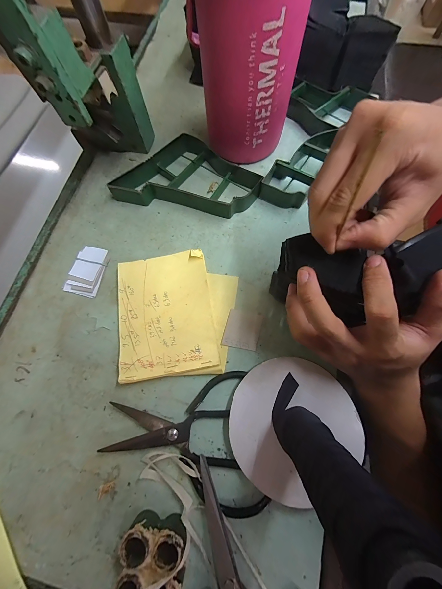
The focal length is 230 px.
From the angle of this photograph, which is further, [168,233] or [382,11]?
[382,11]

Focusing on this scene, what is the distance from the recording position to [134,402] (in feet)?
0.858

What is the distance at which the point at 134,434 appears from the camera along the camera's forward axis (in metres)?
0.247

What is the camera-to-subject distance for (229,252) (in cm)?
31.6

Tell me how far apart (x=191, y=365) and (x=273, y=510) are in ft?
0.536

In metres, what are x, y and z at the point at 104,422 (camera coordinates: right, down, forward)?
(-0.131, 0.144, 0.257)

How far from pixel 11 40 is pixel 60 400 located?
33.8 cm

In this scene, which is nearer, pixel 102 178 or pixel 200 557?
pixel 200 557

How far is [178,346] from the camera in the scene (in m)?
0.270

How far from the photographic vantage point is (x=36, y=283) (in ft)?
1.014

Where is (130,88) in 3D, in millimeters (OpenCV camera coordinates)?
(-117, -267, 298)

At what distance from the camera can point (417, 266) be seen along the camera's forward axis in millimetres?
182

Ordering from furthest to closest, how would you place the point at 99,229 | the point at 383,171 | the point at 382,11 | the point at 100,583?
1. the point at 382,11
2. the point at 99,229
3. the point at 100,583
4. the point at 383,171

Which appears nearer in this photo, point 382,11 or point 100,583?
point 100,583

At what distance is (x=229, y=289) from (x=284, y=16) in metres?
0.269

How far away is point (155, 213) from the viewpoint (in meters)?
0.342

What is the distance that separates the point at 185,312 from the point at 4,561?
293 mm

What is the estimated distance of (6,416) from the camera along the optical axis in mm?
259

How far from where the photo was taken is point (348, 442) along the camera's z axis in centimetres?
23.5

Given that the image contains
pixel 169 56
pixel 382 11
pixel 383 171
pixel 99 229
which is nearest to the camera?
pixel 383 171

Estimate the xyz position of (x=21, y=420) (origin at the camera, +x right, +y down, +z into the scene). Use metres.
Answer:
(-0.224, 0.141, 0.257)

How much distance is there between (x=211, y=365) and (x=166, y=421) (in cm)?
7.8

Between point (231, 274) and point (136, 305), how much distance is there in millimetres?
127
